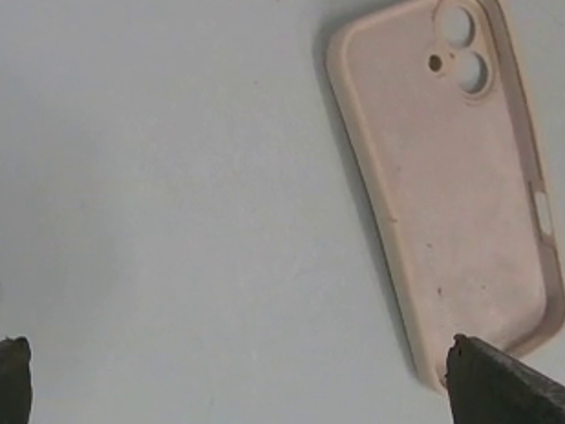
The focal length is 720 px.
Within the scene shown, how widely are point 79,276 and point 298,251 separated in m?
0.079

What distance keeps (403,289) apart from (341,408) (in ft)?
0.170

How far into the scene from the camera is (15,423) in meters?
0.132

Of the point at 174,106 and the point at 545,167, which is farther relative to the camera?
the point at 545,167

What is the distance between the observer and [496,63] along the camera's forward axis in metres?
0.289

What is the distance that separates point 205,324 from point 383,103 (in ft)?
0.341

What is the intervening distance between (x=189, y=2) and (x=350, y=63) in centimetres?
6.2

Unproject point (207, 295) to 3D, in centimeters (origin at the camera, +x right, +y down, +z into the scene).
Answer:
(-2.6, 2.9, 24.5)

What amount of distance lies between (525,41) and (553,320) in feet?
0.386

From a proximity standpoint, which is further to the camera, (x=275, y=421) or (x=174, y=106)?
(x=275, y=421)

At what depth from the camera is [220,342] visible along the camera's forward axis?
0.248 m

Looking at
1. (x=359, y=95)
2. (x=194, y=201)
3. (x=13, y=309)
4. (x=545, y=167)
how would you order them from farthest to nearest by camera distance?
(x=545, y=167) > (x=359, y=95) > (x=194, y=201) > (x=13, y=309)

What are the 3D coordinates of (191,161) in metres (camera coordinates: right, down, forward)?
(-0.031, -0.017, 0.239)

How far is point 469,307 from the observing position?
29.4 centimetres

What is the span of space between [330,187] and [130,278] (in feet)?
0.263

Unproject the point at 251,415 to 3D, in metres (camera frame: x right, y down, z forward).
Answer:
(-0.012, 0.074, 0.256)

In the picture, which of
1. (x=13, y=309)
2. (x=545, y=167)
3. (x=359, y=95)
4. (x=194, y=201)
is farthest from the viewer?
(x=545, y=167)

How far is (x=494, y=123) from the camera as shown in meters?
0.290

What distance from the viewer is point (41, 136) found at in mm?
218

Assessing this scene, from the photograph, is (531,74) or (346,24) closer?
(346,24)

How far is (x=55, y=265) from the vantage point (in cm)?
22.2

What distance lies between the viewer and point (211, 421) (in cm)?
24.9

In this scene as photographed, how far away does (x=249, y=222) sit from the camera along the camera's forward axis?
25.0 cm
